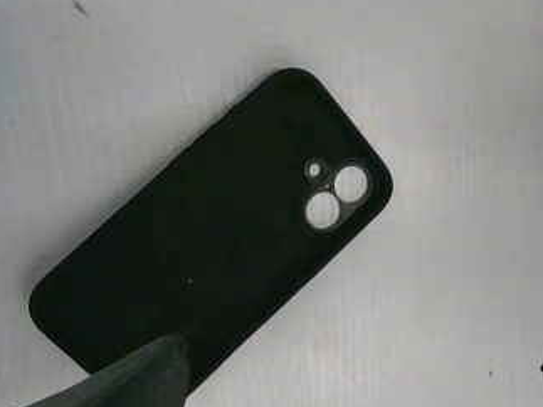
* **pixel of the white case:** not visible
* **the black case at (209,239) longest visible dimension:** 0.151 metres
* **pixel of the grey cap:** no grey cap visible
